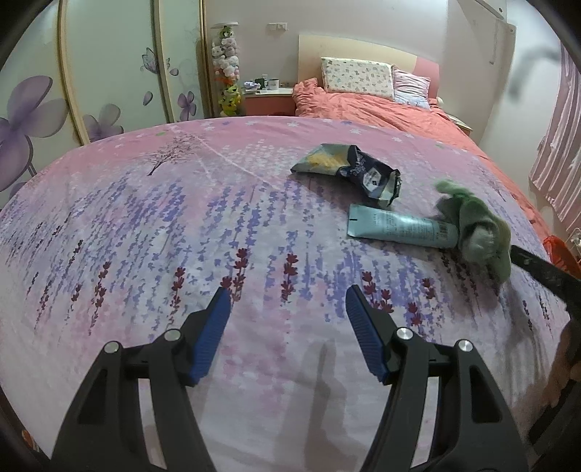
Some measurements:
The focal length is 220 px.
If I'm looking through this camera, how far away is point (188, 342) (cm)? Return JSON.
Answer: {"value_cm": 7.0}
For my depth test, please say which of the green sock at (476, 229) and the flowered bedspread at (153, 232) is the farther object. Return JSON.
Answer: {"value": "flowered bedspread"}
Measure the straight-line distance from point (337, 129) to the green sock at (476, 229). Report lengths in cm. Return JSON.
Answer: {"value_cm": 27.8}
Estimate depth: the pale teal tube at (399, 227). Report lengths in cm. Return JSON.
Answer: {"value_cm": 17.3}
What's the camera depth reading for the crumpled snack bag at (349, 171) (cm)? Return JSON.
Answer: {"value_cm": 20.7}
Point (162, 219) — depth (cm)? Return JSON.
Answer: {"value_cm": 19.3}
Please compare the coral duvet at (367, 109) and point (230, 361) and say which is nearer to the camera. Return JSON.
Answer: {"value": "point (230, 361)"}
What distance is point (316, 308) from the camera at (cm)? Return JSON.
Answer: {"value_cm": 14.1}
